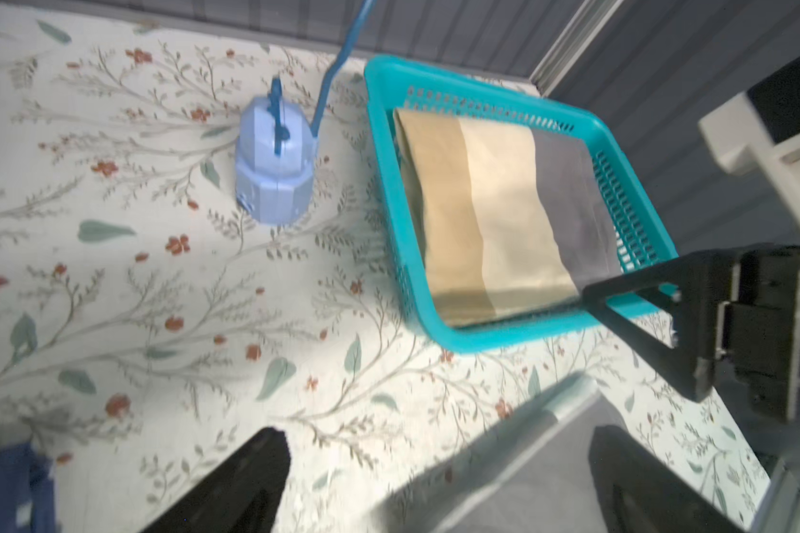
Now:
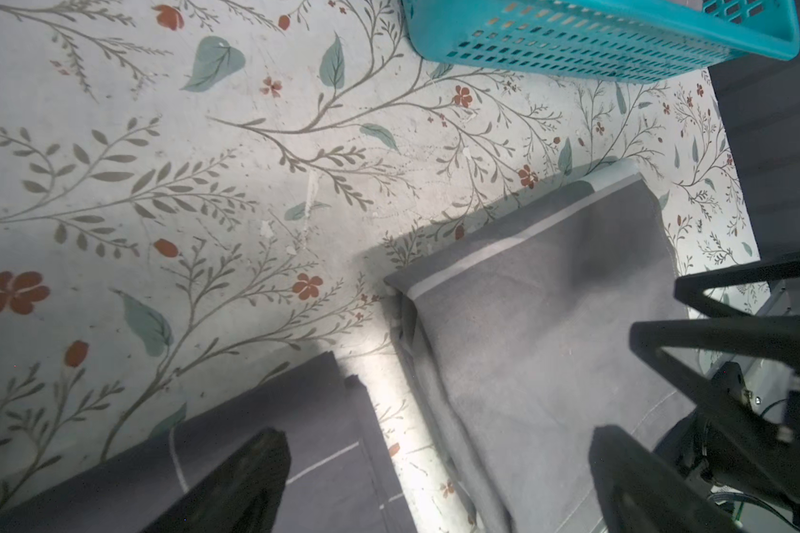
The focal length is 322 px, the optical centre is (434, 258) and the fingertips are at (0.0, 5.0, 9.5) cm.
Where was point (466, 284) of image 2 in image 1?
out of view
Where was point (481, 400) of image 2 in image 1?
out of view
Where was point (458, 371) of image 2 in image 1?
out of view
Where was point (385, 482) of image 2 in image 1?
out of view
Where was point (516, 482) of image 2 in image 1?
out of view
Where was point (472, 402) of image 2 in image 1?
out of view
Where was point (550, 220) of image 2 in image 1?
[521, 459]
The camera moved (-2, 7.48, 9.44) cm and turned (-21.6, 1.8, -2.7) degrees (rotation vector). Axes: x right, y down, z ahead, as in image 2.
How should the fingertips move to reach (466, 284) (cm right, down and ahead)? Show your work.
In image 1: out of view, so can't triangulate
Estimated depth: about 17.2 cm
Right of the camera = (x - centre x) * depth / focal length = (466 - 434) * 17.2 / 322 = 1.7 cm
Down from the camera = (y - centre y) * depth / focal length = (284 - 258) * 17.2 / 322 = 1.4 cm
From the fingertips = (right, down, depth) - fingertips = (1.7, 1.4, 17.2) - (0.0, 5.0, 9.5) = (1.7, -3.6, 7.7) cm
If I closed now, would that point be between the fingertips? no
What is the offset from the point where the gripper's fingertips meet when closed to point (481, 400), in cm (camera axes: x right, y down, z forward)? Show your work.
In image 1: out of view, so can't triangulate
Estimated depth: about 17.1 cm
Right of the camera: about 2.5 cm
Down from the camera: about 7.1 cm
From the fingertips = (right, down, depth) - fingertips = (2.5, 7.1, 17.1) - (0.0, 5.0, 9.5) = (2.5, 2.1, 7.6) cm
If I closed now, would that point be between the fingertips? no
